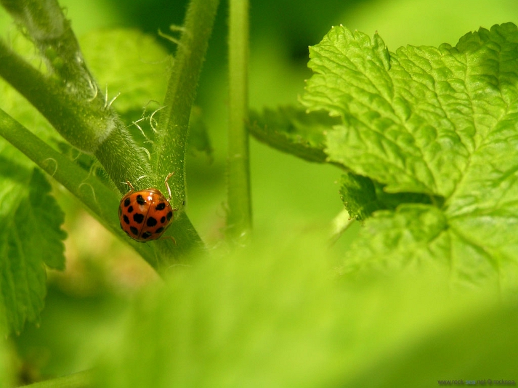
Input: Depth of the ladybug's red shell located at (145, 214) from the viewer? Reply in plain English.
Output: Roughly 3.5 in from the viewpoint.
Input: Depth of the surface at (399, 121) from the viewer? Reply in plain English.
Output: Roughly 3.3 in from the viewpoint.
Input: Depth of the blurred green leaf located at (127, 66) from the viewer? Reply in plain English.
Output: Roughly 4.7 in from the viewpoint.
